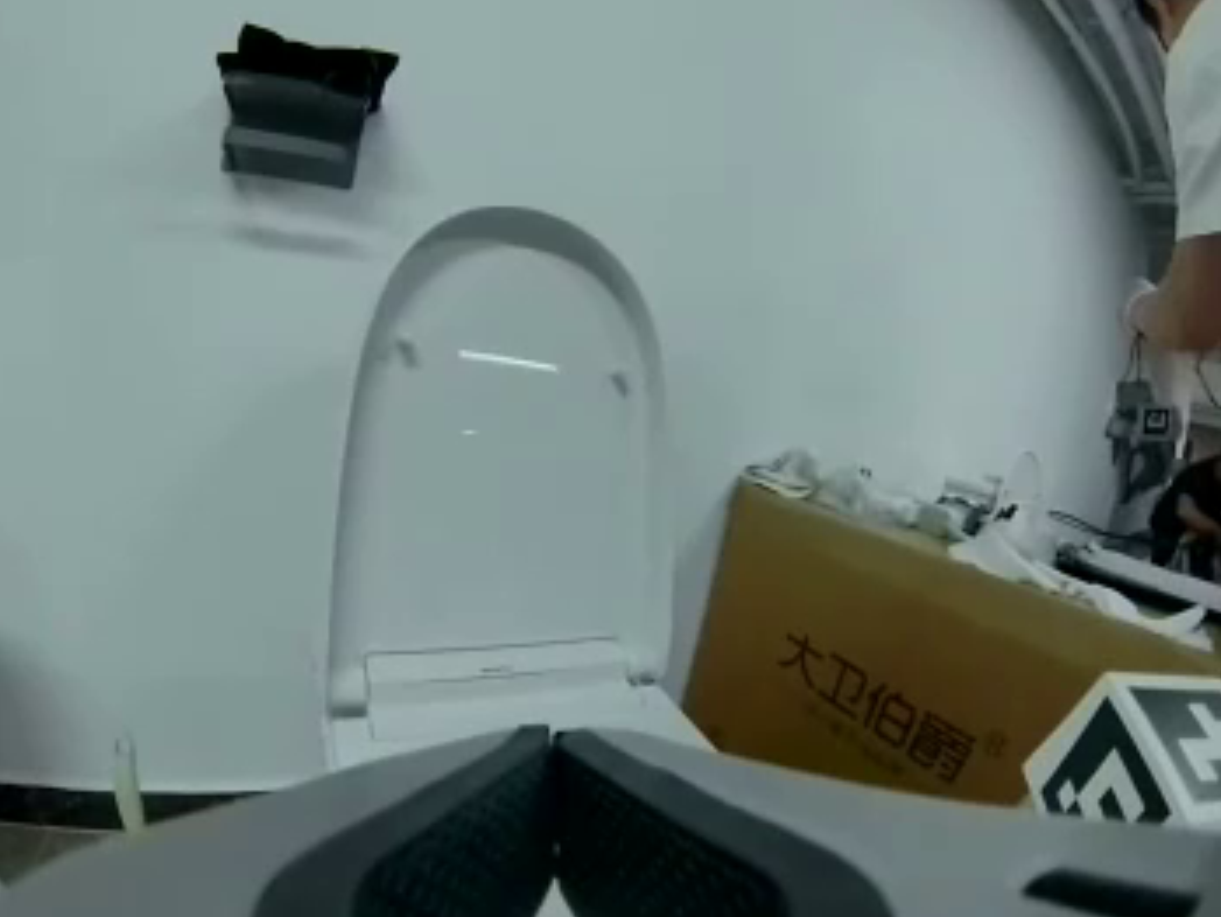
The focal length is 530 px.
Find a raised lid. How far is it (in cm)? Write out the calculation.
Location: (498, 449)
Opposite edges: (477, 215), (502, 645)
Span in the image = √((502 - 477)² + (645 - 215)²) = 431 px
Physical span ≈ 48.2 cm
Distance from the camera = focal length × physical span / span in the image = 530 × 48.2 / 431 = 59.3 cm
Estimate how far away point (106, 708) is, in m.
0.609
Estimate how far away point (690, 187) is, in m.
0.821
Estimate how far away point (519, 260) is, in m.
0.580
